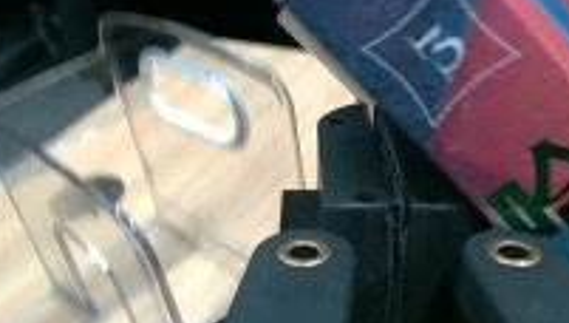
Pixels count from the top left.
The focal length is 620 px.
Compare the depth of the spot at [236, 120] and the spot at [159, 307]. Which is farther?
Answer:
The spot at [236, 120]
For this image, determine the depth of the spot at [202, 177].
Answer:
Roughly 34.7 cm
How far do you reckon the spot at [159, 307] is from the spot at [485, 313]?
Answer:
Roughly 20.0 cm
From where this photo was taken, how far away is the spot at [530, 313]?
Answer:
Roughly 6.5 cm
